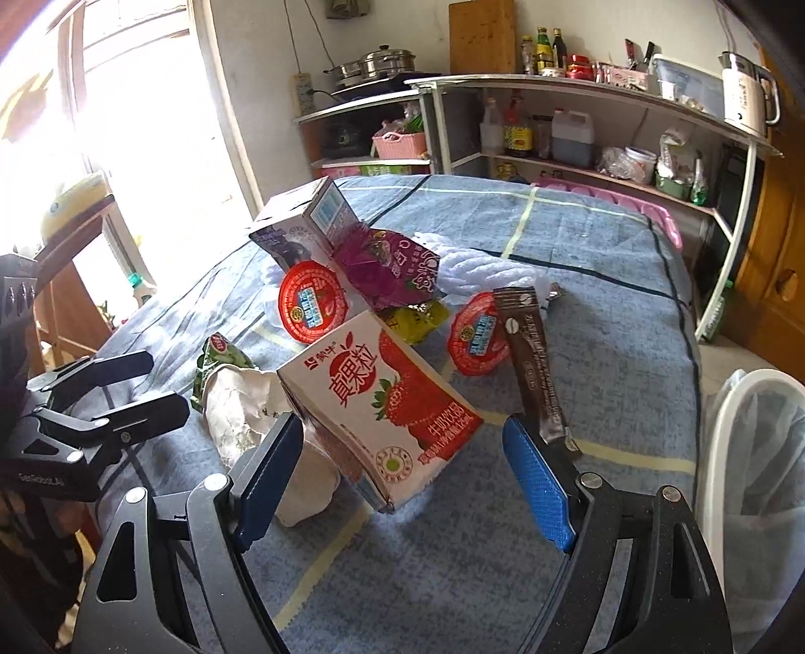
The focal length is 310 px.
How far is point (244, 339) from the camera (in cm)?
23.1
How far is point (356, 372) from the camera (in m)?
0.121
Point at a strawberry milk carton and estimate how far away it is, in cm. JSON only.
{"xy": [383, 408], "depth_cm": 11.6}
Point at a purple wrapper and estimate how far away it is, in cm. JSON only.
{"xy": [398, 265], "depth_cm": 16.5}
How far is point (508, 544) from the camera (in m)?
0.102
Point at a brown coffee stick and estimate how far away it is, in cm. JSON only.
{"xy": [534, 361], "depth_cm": 13.8}
